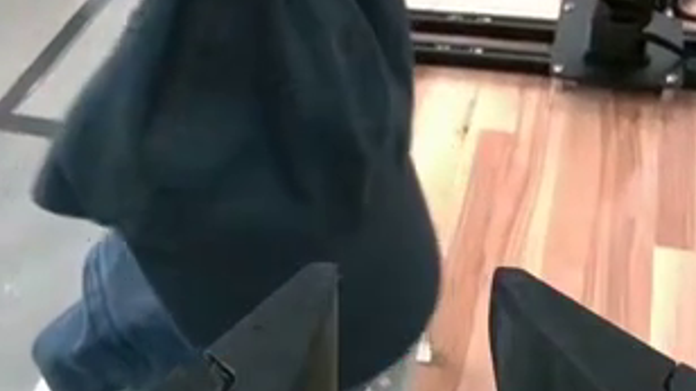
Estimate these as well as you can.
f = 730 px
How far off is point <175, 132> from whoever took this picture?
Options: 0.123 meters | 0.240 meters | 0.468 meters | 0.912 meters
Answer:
0.240 meters
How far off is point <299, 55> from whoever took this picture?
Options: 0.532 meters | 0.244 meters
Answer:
0.244 meters
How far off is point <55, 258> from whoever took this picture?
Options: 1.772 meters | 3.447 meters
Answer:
1.772 meters
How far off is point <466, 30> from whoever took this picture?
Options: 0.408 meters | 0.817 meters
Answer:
0.817 meters
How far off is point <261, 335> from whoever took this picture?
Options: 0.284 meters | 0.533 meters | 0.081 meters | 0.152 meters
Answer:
0.081 meters
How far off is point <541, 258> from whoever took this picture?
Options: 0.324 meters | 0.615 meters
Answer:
0.615 meters
